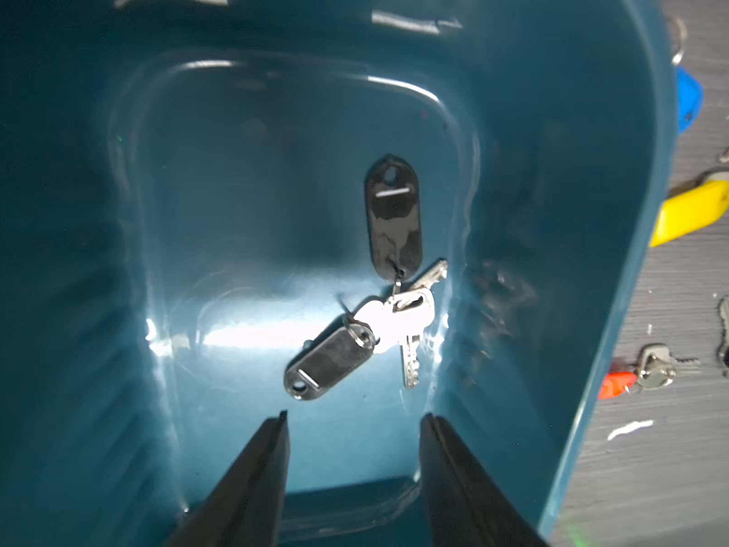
Q1. What is the depth value of point (690, 437)? A rough figure will do. Reply in plain English.
A1. As far as I can tell, point (690, 437) is 0.24m from the camera.

Q2. Between point (275, 219) and point (684, 499), which is further from where the shot was taken? Reply in plain English.
A2. Comparing point (684, 499) with point (275, 219), the object at greater depth is point (684, 499).

Q3. From the camera's point of view, which is nearer: point (682, 64) or point (458, 489)? Reply in plain English.
A3. Between point (682, 64) and point (458, 489), the one that comes first in depth is point (458, 489).

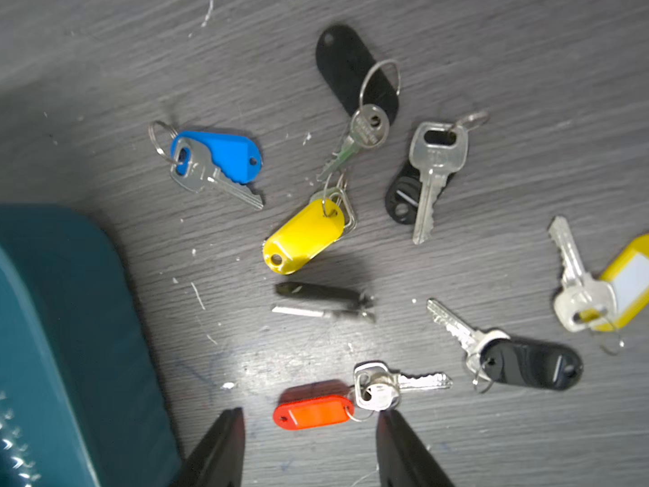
Q4. What is the depth value of the red-tagged key at pixel (314, 411)? A rough figure will do. Reply in plain English.
A4. As far as I can tell, the red-tagged key at pixel (314, 411) is 0.18m from the camera.

Q5. Between the blue-tagged key at pixel (221, 155) and point (7, 196), which is further from where the shot was taken? Reply in plain English.
A5. Comparing point (7, 196) with the blue-tagged key at pixel (221, 155), the object at greater depth is point (7, 196).

Q6. From the camera's point of view, which is nearer: point (283, 440) or point (602, 302)? Reply in plain English.
A6. Between point (283, 440) and point (602, 302), the one that comes first in depth is point (602, 302).

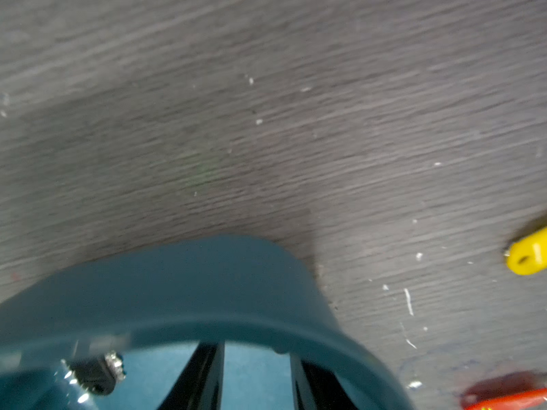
Q7. What is the depth value of point (456, 90)? A rough figure will do. Reply in plain English.
A7. As far as I can tell, point (456, 90) is 0.09m from the camera.

Q8. Between point (512, 87) and point (524, 341), which is further from where the shot was taken? Reply in plain English.
A8. Comparing point (524, 341) with point (512, 87), the object at greater depth is point (524, 341).

Q9. From the camera's point of view, which is nearer: the black fob at pixel (98, 373) or point (275, 58)? Reply in plain English.
A9. Between the black fob at pixel (98, 373) and point (275, 58), the one that comes first in depth is point (275, 58).

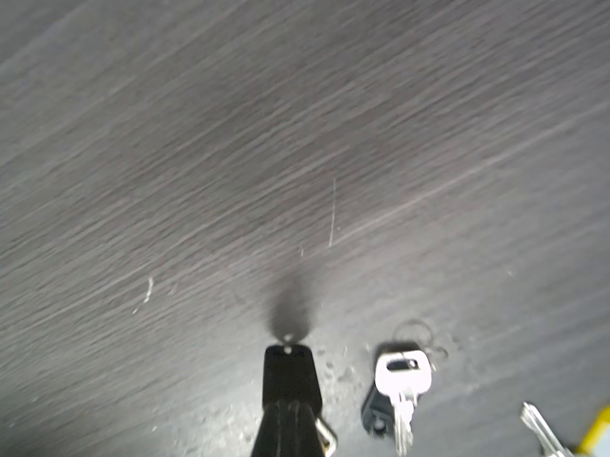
Q10. What is the depth value of point (152, 314)? A rough figure will do. Reply in plain English.
A10. As far as I can tell, point (152, 314) is 0.15m from the camera.

